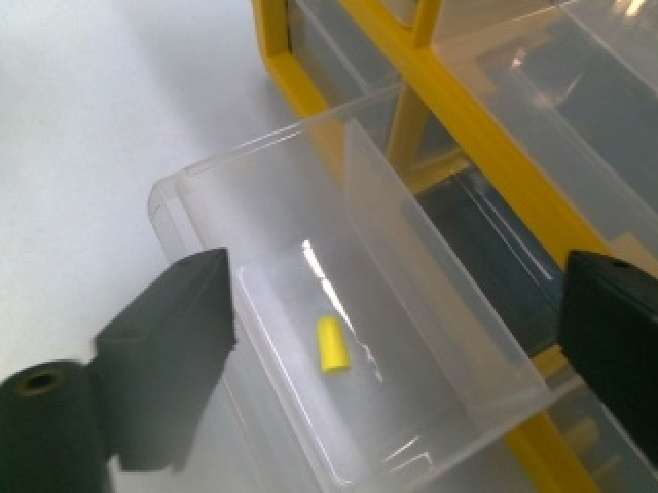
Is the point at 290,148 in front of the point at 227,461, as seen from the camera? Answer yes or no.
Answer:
yes
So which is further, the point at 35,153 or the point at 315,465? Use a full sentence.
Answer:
Of the pair the point at 35,153 and the point at 315,465, the one farther out is the point at 35,153.
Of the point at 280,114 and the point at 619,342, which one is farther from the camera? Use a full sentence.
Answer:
Between the point at 619,342 and the point at 280,114, the more distant from the lens is the point at 280,114.
